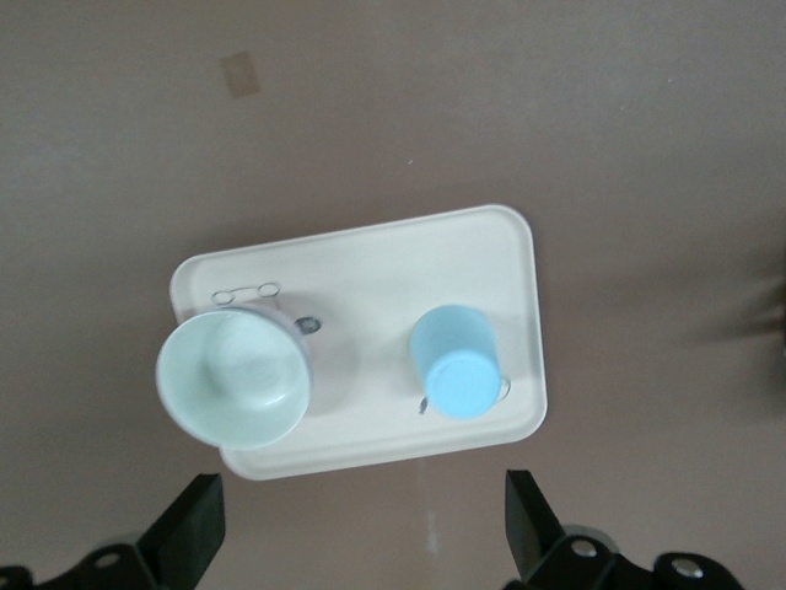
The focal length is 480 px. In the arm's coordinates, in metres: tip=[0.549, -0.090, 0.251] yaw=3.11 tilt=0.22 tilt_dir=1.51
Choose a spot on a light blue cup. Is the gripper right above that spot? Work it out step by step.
Light blue cup: pixel (451, 341)
Where the gripper would land: (385, 282)
Offset right in the picture: about 0.051 m
Offset up in the picture: about -0.029 m
Picture right, in the arm's axes = (cos(yaw), sin(yaw)) = (cos(3.11), sin(3.11)) = (-1.000, 0.032)
Picture up, in the arm's axes = (-sin(yaw), cos(yaw)) = (-0.032, -1.000)
Move = offset right * picture right + offset up * picture up = 0.051 * (-1.000, 0.032) + (-0.029) * (-0.032, -1.000) = (-0.050, 0.031) m
New position = tip + move = (0.549, -0.090) + (-0.050, 0.031) = (0.499, -0.059) m
Length of the move = sqrt((-0.050)^2 + 0.031^2) = 0.059 m
Lined up (within 0.02 m)? 0.059 >= 0.02, so no
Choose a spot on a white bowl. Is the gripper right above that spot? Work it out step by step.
White bowl: pixel (233, 368)
Where the gripper would land: (385, 282)
Offset right in the picture: about -0.132 m
Offset up in the picture: about -0.068 m
Picture right, in the arm's axes = (cos(yaw), sin(yaw)) = (cos(3.11), sin(3.11)) = (-1.000, 0.032)
Picture up, in the arm's axes = (-sin(yaw), cos(yaw)) = (-0.032, -1.000)
Move = offset right * picture right + offset up * picture up = -0.132 * (-1.000, 0.032) + (-0.068) * (-0.032, -1.000) = (0.134, 0.064) m
New position = tip + move = (0.549, -0.090) + (0.134, 0.064) = (0.683, -0.026) m
Length of the move = sqrt(0.134^2 + 0.064^2) = 0.148 m
Lined up (within 0.02 m)? 0.148 >= 0.02, so no
